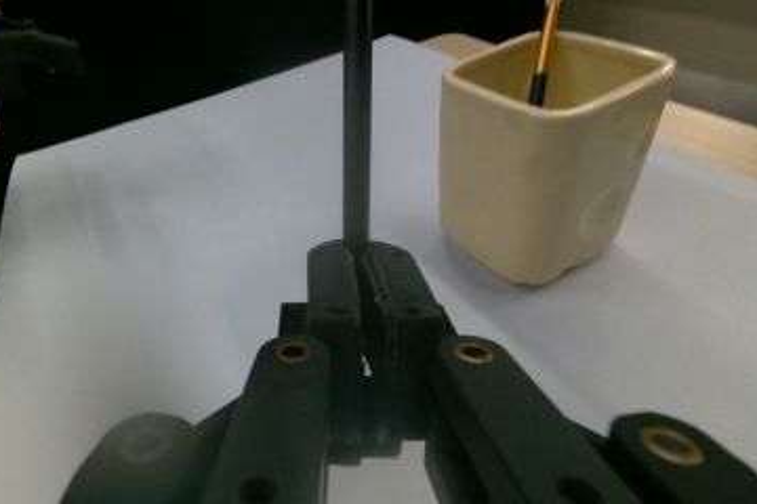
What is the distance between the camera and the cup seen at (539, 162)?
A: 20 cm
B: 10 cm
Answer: A
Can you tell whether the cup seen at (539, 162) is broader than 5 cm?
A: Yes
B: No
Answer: A
